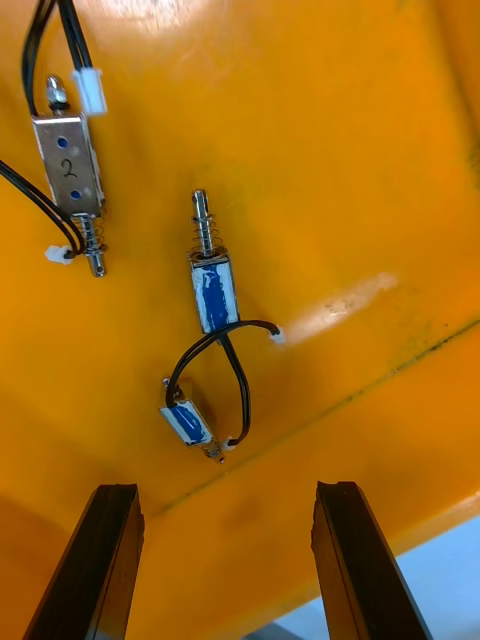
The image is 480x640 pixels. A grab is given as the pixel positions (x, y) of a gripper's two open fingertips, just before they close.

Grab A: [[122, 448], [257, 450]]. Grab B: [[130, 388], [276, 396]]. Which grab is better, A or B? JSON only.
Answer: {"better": "B", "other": "slips"}

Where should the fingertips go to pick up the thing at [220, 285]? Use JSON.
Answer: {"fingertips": [[149, 348], [292, 358]]}

